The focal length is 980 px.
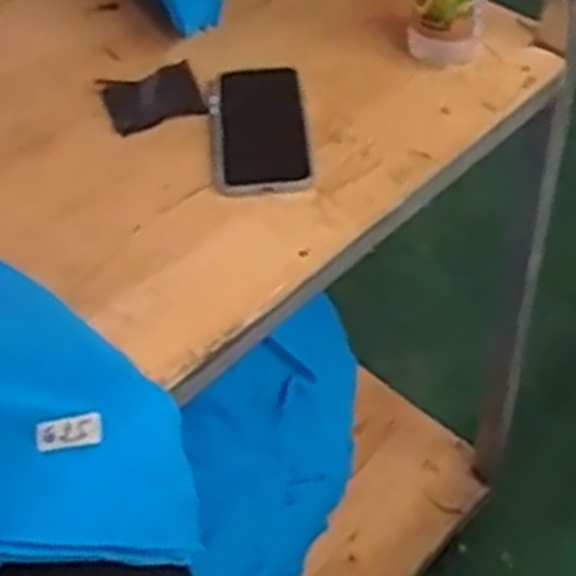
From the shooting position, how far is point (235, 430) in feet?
3.18

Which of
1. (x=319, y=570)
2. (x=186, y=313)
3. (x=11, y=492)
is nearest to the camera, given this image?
(x=11, y=492)

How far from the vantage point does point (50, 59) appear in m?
0.87

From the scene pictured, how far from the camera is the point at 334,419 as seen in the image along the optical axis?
1.07 metres

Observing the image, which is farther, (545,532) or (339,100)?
(545,532)

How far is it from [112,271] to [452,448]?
0.78m

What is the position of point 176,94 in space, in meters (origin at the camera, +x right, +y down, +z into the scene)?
(-0.091, -0.157, 0.788)

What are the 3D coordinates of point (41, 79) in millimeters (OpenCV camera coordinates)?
(-214, -182, 848)

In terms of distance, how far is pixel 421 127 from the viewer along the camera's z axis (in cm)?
77.2

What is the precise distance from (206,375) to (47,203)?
0.624 ft

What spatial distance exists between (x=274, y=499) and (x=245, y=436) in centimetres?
7.9

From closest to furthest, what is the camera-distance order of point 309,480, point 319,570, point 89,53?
point 89,53
point 309,480
point 319,570

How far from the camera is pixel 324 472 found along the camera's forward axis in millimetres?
1068

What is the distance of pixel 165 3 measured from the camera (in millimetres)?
830

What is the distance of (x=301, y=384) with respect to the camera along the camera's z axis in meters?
1.02

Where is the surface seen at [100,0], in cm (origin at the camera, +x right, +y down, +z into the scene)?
(-17.5, -26.7, 89.4)

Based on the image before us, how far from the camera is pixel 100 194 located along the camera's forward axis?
2.408 ft

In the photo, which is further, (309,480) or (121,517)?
(309,480)

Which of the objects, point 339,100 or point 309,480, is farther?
point 309,480

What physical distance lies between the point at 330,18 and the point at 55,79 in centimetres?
24.9

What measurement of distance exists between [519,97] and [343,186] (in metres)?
0.19

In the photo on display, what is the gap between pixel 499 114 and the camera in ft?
2.59

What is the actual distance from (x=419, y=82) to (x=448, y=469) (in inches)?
26.48
